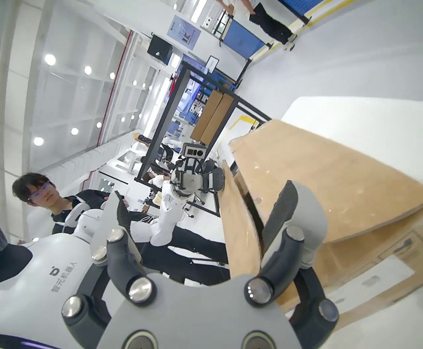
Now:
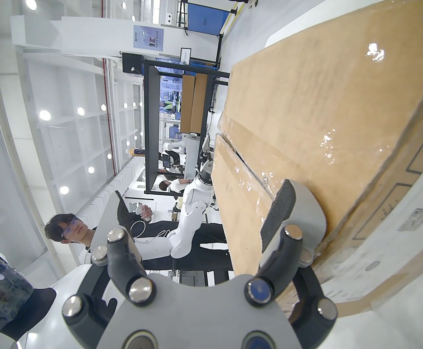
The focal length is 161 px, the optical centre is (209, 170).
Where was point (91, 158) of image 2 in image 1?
[79, 119]
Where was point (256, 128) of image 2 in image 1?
hidden
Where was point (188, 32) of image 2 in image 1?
[222, 44]
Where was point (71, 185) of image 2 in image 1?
[47, 139]
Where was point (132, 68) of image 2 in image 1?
[157, 53]
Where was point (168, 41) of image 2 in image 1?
[200, 44]
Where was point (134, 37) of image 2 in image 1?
[171, 26]
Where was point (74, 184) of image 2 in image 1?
[51, 139]
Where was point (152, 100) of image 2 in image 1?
[176, 98]
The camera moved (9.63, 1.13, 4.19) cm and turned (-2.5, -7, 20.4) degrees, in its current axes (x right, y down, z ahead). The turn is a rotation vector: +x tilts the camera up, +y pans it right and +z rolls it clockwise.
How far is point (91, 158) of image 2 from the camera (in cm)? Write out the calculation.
In image 1: (79, 119)
Lens distortion: too large to triangulate
Depth by eye ≈ 427.2 cm
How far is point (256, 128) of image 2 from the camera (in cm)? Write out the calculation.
In image 1: hidden, so can't triangulate
Depth by eye ≈ 17.5 cm
